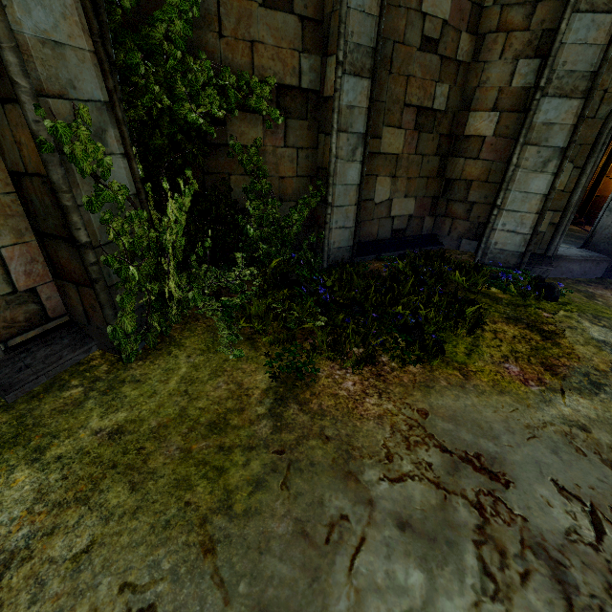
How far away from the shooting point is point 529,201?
617cm

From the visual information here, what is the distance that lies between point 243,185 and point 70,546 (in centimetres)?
461

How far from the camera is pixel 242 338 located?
12.3 ft

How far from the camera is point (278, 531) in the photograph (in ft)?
6.66

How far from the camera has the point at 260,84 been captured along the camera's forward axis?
4465 mm

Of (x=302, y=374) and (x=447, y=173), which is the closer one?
(x=302, y=374)

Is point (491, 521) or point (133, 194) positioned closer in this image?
point (491, 521)

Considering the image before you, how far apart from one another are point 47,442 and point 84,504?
2.58 feet

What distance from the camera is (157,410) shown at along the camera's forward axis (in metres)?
2.85

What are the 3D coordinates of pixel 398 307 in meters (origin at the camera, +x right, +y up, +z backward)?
(1.31, -0.02, -4.34)

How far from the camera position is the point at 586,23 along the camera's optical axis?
5.10 metres

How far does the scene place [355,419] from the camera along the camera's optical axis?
2867 mm

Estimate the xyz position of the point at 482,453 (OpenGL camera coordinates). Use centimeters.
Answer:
(153, -129, -266)

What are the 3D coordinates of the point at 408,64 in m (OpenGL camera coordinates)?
(1.89, 4.44, -5.62)

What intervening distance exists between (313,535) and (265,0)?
241 inches

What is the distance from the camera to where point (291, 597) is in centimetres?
175

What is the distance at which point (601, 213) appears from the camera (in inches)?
296

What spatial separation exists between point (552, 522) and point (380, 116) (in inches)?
246

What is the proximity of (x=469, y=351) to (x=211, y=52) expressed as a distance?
5.23 metres

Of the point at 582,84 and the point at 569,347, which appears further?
the point at 582,84

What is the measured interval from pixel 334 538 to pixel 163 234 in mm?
3330

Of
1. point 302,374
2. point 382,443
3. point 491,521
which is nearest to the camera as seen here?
point 491,521

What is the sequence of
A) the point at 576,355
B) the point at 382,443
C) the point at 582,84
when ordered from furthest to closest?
1. the point at 582,84
2. the point at 576,355
3. the point at 382,443
